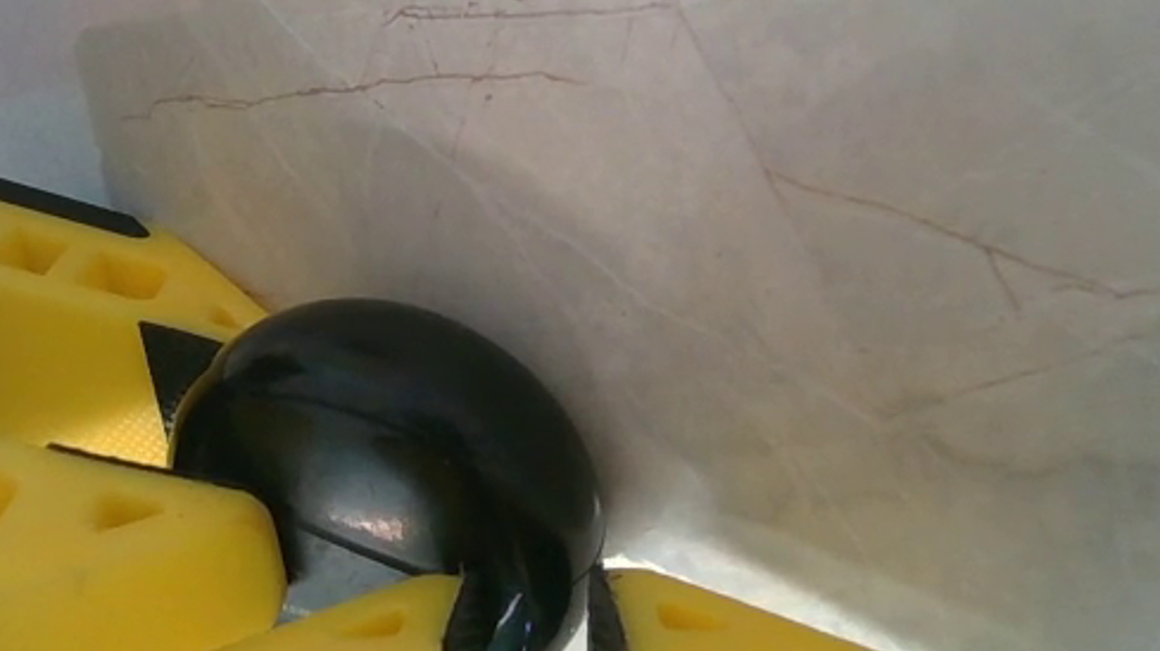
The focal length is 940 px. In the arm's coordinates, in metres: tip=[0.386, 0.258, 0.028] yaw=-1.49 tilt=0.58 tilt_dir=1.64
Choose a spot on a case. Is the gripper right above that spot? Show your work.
Case: at (388, 452)
Going straight down, the gripper lands at: (529, 616)
Offset right in the picture ~ -0.014 m
Offset up in the picture ~ 0.016 m
Picture right, in the arm's axes = (cos(yaw), sin(yaw)) = (cos(-1.49), sin(-1.49)) = (0.081, -0.997)
Picture up, in the arm's axes = (-sin(yaw), cos(yaw)) = (0.997, 0.081)
Move = offset right * picture right + offset up * picture up = -0.014 * (0.081, -0.997) + 0.016 * (0.997, 0.081) = (0.015, 0.015) m
Goal = tip + move = (0.386, 0.258) + (0.015, 0.015) = (0.401, 0.273) m
Distance to move = sqrt(0.015**2 + 0.015**2) = 0.021 m
Lined up (within 0.02 m)? 0.021 >= 0.02, so no
